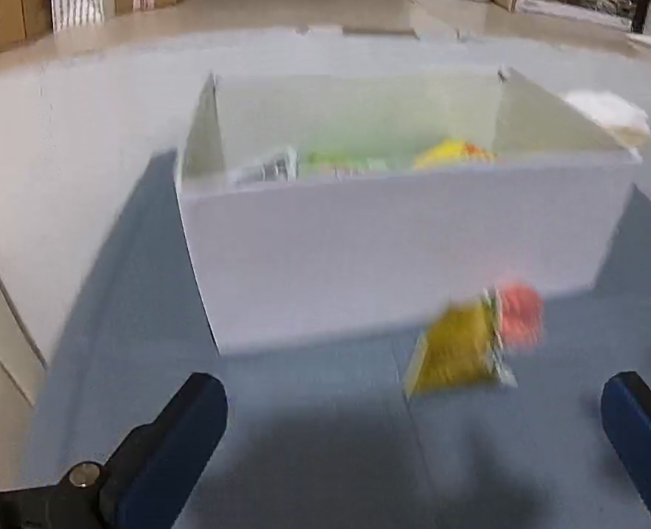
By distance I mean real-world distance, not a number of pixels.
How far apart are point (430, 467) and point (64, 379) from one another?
0.238 meters

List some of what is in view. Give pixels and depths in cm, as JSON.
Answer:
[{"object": "red cup", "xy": [519, 317], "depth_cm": 27.2}, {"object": "white box", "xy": [397, 235], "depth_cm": 24.5}, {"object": "blurred yellow packet", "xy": [454, 351], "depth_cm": 24.8}, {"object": "blue table", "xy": [294, 472], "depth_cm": 22.3}]

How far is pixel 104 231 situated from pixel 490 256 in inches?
21.84

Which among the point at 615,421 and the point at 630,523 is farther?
the point at 630,523

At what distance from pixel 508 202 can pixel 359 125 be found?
208mm

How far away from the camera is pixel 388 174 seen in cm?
21.9

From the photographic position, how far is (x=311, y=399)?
0.846ft

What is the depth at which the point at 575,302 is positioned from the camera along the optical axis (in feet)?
1.006

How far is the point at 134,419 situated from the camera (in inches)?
9.66

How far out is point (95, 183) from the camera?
565mm

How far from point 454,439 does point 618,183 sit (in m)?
0.194

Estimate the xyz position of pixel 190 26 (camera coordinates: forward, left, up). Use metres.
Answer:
(0.512, 0.188, 0.298)

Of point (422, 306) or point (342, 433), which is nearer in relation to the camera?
point (342, 433)

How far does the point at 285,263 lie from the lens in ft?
0.807

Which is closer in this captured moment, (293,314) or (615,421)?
(615,421)

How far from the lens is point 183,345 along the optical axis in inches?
11.41

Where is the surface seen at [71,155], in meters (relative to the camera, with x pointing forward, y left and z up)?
(0.537, 0.352, 0.138)

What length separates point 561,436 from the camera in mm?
224
